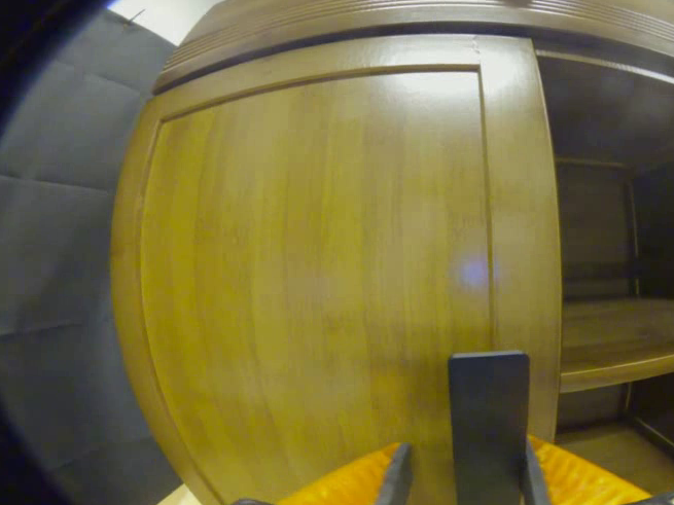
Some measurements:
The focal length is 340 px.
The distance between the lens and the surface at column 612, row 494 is 0.042 metres.
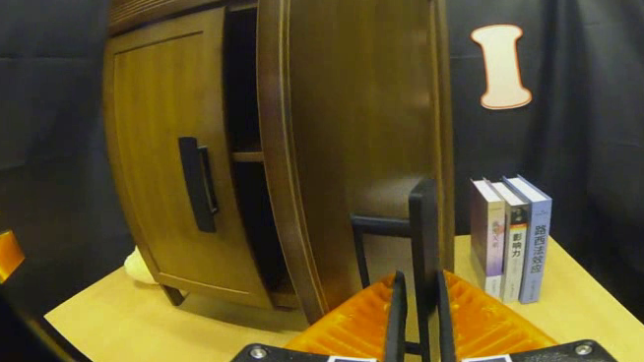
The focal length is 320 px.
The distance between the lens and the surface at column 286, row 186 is 0.136 metres.
